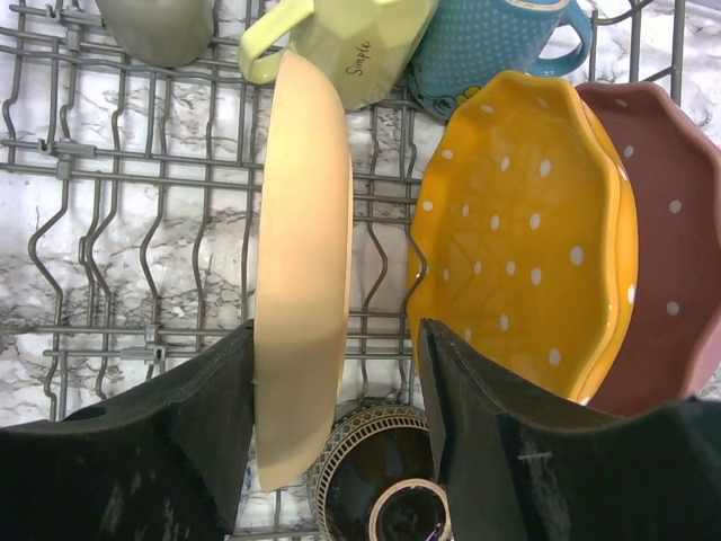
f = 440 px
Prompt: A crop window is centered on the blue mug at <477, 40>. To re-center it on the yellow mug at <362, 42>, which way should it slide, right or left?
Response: left

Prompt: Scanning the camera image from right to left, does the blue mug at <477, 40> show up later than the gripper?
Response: no

